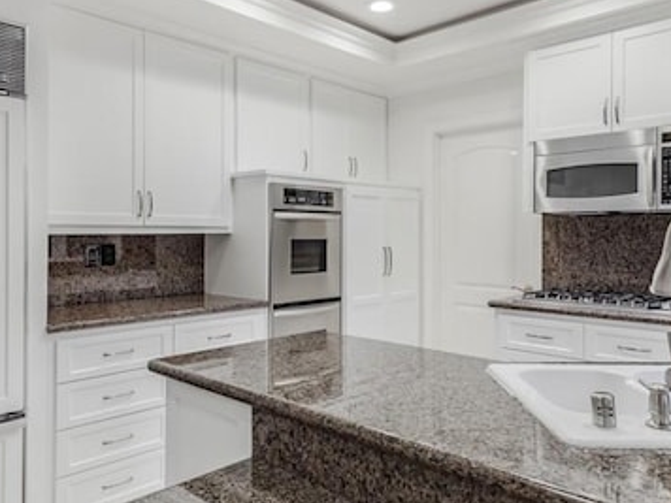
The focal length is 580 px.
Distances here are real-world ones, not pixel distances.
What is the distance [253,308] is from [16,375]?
1240 mm

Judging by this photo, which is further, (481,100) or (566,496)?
(481,100)

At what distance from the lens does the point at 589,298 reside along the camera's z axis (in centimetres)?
305

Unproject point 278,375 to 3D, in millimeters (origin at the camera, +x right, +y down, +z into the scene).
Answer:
(-139, 297, 1392)

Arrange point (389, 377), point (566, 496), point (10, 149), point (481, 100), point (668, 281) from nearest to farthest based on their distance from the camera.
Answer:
point (566, 496), point (668, 281), point (389, 377), point (10, 149), point (481, 100)

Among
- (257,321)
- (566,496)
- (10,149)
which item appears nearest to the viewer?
(566,496)

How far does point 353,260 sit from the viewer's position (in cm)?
373

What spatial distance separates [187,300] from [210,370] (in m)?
1.88

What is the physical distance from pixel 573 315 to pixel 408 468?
207cm

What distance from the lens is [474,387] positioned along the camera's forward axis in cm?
130

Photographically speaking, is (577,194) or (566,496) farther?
(577,194)

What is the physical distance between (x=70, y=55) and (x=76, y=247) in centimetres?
97

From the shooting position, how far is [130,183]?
2950mm

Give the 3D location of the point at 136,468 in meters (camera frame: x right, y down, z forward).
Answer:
(-0.93, 1.01, 2.72)

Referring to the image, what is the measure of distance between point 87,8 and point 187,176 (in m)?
0.95

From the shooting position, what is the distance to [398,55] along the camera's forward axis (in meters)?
3.83

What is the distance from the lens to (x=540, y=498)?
804mm

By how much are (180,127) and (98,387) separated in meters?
1.43

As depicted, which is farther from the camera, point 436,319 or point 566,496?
point 436,319

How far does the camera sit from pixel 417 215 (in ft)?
14.0

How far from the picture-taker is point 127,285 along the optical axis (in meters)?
3.23

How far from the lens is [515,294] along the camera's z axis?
382 centimetres

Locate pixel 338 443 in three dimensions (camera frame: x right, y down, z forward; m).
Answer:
(0.00, 0.38, 1.16)
